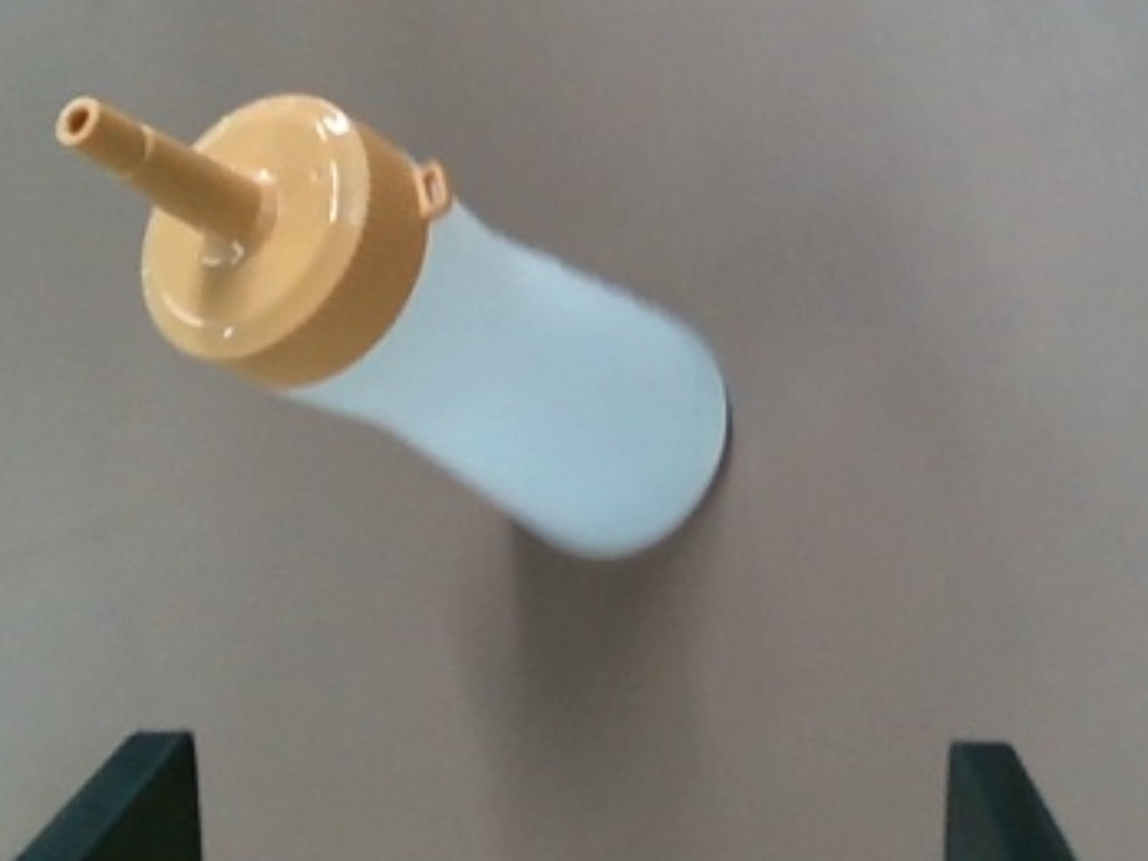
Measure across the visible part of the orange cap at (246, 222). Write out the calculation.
True size ≈ 6.3 cm
Endpoints: (61, 141), (408, 294)
Size in pixels = √((408 - 61)² + (294 - 141)²) = 379 px
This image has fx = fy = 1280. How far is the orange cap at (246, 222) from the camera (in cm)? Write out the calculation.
Depth = focal length × true size / size in pixels = 1280 × 6.3 / 379 = 21.3 cm
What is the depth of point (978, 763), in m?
0.139
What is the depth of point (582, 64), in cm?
42.0
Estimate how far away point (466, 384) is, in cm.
26.0
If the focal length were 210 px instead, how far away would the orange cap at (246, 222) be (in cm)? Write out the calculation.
Depth = focal length × true size / size in pixels = 210 × 6.3 / 379 = 3.5 cm
